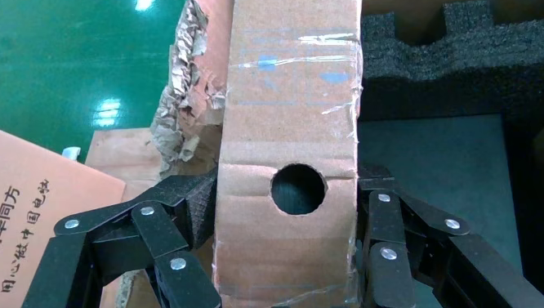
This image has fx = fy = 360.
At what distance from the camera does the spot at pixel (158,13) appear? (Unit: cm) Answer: 146.3
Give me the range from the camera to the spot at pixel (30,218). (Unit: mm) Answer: 852
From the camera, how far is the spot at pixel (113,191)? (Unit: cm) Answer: 111.6
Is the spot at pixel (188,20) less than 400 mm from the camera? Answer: Yes
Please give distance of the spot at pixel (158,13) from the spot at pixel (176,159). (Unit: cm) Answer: 140.6
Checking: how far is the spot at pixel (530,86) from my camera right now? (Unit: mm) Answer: 360
